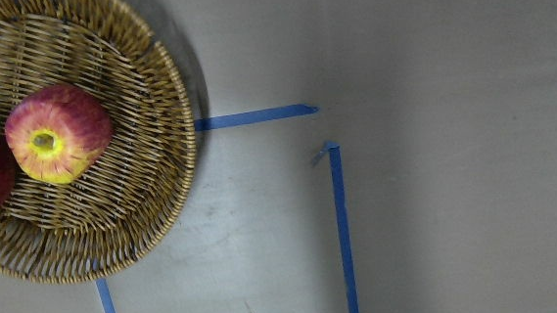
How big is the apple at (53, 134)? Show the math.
True size ~ 7.4 cm
Edge pixels: (21, 168), (92, 96)
Apparent size = sqrt((92 - 21)**2 + (168 - 96)**2) = 101 px
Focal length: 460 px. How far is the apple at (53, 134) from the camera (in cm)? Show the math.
Depth = focal length * true size / apparent size = 460 * 7.4 / 101 = 33.7 cm
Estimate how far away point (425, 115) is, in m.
0.390
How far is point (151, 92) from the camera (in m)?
0.369
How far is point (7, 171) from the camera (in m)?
0.367
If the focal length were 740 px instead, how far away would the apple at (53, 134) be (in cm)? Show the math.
Depth = focal length * true size / apparent size = 740 * 7.4 / 101 = 54.2 cm
